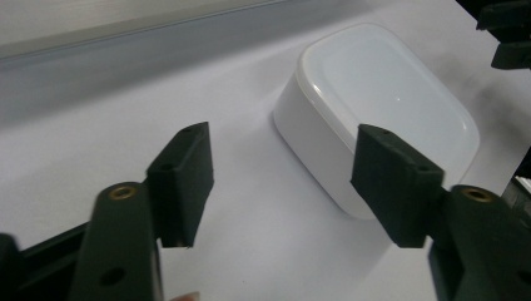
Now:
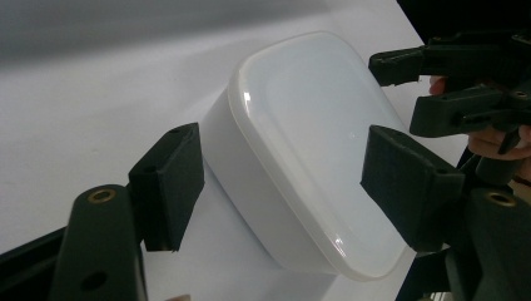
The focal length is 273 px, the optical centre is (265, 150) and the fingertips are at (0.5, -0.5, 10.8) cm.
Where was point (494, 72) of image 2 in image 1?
out of view
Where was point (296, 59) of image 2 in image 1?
[345, 46]
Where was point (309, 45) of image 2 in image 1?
[355, 34]
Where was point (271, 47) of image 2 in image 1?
[325, 38]
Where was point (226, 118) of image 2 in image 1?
[295, 92]
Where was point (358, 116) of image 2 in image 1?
[403, 85]
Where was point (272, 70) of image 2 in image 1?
[327, 55]
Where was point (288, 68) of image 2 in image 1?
[339, 53]
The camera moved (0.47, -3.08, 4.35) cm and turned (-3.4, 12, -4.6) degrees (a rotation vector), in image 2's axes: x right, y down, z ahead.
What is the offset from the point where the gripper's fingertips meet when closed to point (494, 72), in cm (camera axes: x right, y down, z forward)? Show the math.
Match in image 1: out of view, so can't triangulate
Estimated depth ≈ 18.4 cm
Right of the camera ≈ 15.6 cm
Down from the camera ≈ -5.4 cm
From the fingertips = (right, down, depth) − fingertips = (15.6, -5.4, 18.4) − (0.5, -0.5, 10.8) = (15.1, -4.9, 7.6) cm
If I closed now, would that point be between the fingertips? no
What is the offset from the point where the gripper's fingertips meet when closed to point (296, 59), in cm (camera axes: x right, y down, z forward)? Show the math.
Match in image 1: (345, 46)
Lens distortion: small
With the camera's turn undone = (345, 46) rotated by (3.4, -12, 4.6) degrees = (295, 36)
Disparity in y = 36 − 59 = -23 px
Pixels from centre = 36 − 150 = -114 px
Depth = (focal length × move down − pixels from centre × move ahead) / disparity = (273 × (-3.08) − (-114) × 4.35) / (-23) = (-840.84 − (-495.9)) / (-23) = -344.94 / (-23) = 15.0 cm
Right of the camera = (x − centre x) × depth / focal length = (296 − 265) × 15.0 / 273 = 1.7 cm
Down from the camera = (y − centre y) × depth / focal length = (59 − 150) × 15.0 / 273 = -5.0 cm
From the fingertips = (right, down, depth) − fingertips = (1.7, -5.0, 15.0) − (0.5, -0.5, 10.8) = (1.2, -4.5, 4.2) cm
If I closed now, would that point be between the fingertips? no
